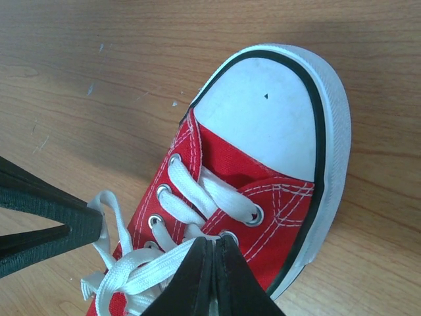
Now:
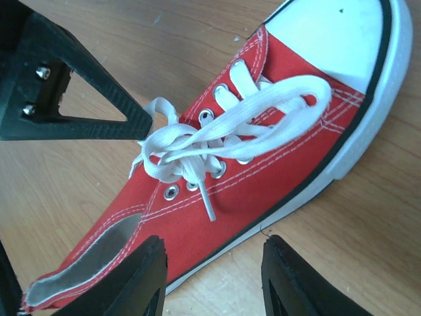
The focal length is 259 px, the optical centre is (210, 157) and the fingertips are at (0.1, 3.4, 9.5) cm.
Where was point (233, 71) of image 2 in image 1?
[171, 169]
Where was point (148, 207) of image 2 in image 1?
out of view
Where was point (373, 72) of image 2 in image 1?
[317, 159]
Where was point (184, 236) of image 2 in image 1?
out of view
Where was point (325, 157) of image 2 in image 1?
[290, 252]
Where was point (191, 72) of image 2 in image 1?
[137, 145]
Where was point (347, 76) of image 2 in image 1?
[291, 169]
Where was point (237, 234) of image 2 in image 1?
out of view
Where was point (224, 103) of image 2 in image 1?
[171, 208]
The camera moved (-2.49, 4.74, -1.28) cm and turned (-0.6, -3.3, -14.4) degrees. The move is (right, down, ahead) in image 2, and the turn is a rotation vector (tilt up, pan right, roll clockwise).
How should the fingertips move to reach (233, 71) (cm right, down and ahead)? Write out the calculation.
Match in image 1: (171, 169)
Lens distortion: small
With the camera's turn undone = (171, 169) rotated by (0.6, 3.3, 14.4) degrees = (185, 158)
Shift in y = 158 - 71 = 87 px
Pixels from centre = 158 - 157 = 1 px
Depth = (focal length * move down - pixels from centre * move ahead) / shift = (259 * 4.74 - 1 * (-1.28)) / 87 = (1227.66 - (-1.28)) / 87 = 1228.94 / 87 = 14.1 cm
Right of the camera = (x - centre x) * depth / focal length = (233 - 210) * 14.1 / 259 = 1.3 cm
Down from the camera = (y - centre y) * depth / focal length = (71 - 157) * 14.1 / 259 = -4.7 cm
Offset = (right, down, depth) - fingertips = (1.3, -4.7, 14.1) - (0.1, 3.4, 9.5) = (1.2, -8.1, 4.6) cm
Between the fingers? no
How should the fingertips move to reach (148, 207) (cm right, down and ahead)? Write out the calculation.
Match in image 1: out of view, so can't triangulate
Depth by eye: about 14.0 cm
Right of the camera = (x - centre x) * depth / focal length = (148 - 210) * 14.0 / 259 = -3.4 cm
Down from the camera = (y - centre y) * depth / focal length = (207 - 157) * 14.0 / 259 = 2.7 cm
Offset = (right, down, depth) - fingertips = (-3.4, 2.7, 14.0) - (0.1, 3.4, 9.5) = (-3.5, -0.7, 4.5) cm
Between the fingers? no
